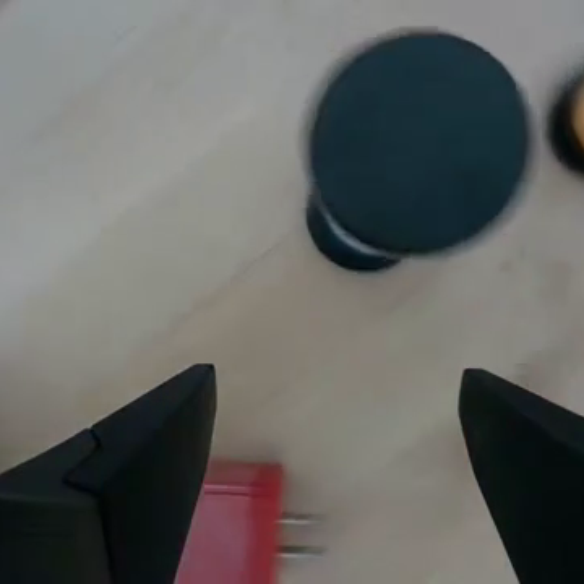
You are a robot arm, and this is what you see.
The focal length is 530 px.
1. how far the red block located at [242, 518] from the black-capped hourglass located at [416, 138]
(Unit: cm) A rough figure will do. Answer in JSON.
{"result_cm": 14}
2. Estimate the black-capped hourglass's real width, not how big it looks in the image. (Unit: cm) A rough figure will do. Answer in JSON.
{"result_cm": 4}
3. Please report the distance between the lens and the black-capped hourglass. (Unit: cm) A rough figure will do. Answer in JSON.
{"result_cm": 11}
